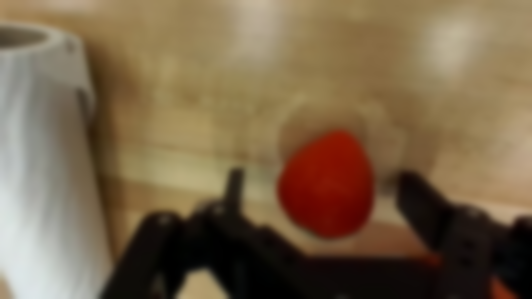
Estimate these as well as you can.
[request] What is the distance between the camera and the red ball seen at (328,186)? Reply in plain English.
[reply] Along the camera's viewing axis, the red ball seen at (328,186) is 0.12 m out.
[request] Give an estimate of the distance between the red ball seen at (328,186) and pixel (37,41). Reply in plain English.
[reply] The distance from the red ball seen at (328,186) to pixel (37,41) is 0.15 m.
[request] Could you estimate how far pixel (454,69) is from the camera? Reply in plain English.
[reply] The depth of pixel (454,69) is 0.13 m.
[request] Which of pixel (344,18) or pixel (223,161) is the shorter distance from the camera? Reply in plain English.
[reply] The nearer to the camera, of pixel (344,18) and pixel (223,161), is pixel (344,18).
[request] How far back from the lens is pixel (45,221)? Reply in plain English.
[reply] The camera sees pixel (45,221) at a depth of 0.15 m.
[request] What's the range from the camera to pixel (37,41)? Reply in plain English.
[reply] Pixel (37,41) sits 0.14 m from the camera.
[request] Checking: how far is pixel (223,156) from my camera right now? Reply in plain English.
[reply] The z-distance from the camera to pixel (223,156) is 0.17 m.
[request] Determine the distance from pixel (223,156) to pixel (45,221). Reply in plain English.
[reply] The Euclidean distance from pixel (223,156) to pixel (45,221) measures 0.09 m.
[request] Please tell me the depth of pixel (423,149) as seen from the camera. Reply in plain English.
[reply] The distance from the camera to pixel (423,149) is 0.15 m.
